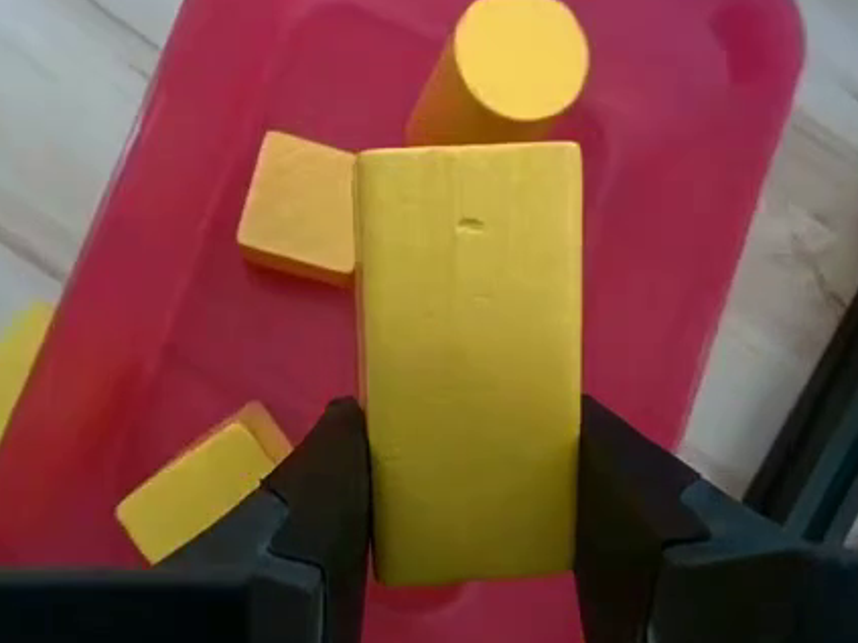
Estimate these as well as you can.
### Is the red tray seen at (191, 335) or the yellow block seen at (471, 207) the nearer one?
The yellow block

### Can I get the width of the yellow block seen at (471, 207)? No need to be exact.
0.03 metres

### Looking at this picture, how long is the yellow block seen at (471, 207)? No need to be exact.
0.06 metres

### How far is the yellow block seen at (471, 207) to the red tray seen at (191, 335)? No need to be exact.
0.12 metres

